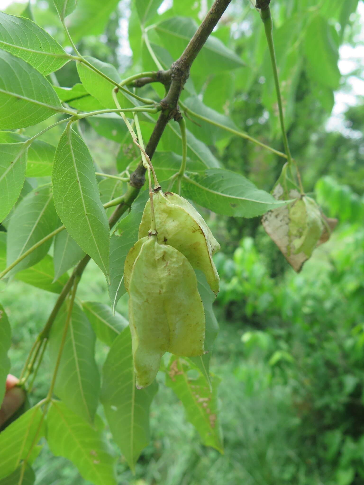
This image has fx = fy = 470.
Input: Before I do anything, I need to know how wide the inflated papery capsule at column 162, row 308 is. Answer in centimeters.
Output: 2.4 centimeters
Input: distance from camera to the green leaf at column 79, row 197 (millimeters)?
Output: 177 millimeters
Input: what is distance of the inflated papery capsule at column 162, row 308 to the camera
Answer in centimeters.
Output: 15.4 centimeters
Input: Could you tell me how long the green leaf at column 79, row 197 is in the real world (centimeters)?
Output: 5.7 centimeters
